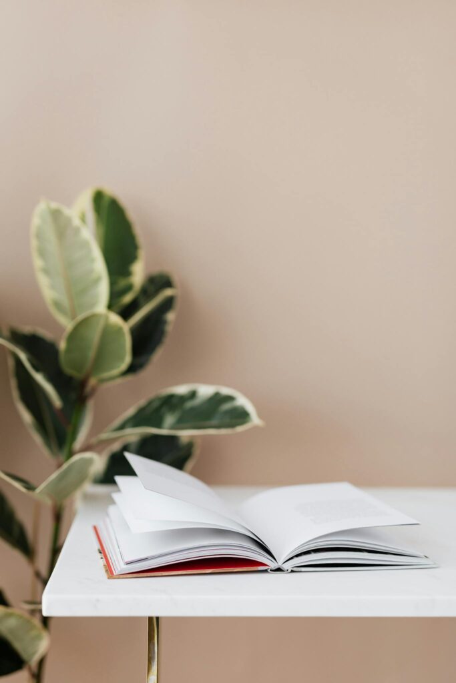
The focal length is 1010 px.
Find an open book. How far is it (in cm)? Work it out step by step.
Location: (248, 532)
Opposite edges: (101, 523), (434, 565)
Size in the image = √((434 − 101)² + (565 − 523)²) = 336 px
True size ≈ 29.9 cm
Distance = focal length × true size ÷ size in the image = 1010 × 29.9 ÷ 336 = 89.9 cm
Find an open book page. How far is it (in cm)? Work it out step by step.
Location: (314, 513)
Opposite edges: (244, 519), (414, 519)
Size in the image = 414 − 244 = 170 px
True size ≈ 16.0 cm
Distance = focal length × true size ÷ size in the image = 1010 × 16.0 ÷ 170 = 95.1 cm
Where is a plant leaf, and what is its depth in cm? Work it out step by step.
Location: (186, 413)
Opposite edges: (97, 437), (253, 406)
Size in the image = √((253 − 97)² + (437 − 406)²) = 159 px
True size ≈ 17.7 cm
Distance = focal length × true size ÷ size in the image = 1010 × 17.7 ÷ 159 = 112.4 cm
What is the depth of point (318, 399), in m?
1.29
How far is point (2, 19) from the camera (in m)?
1.26
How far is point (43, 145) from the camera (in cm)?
126.8
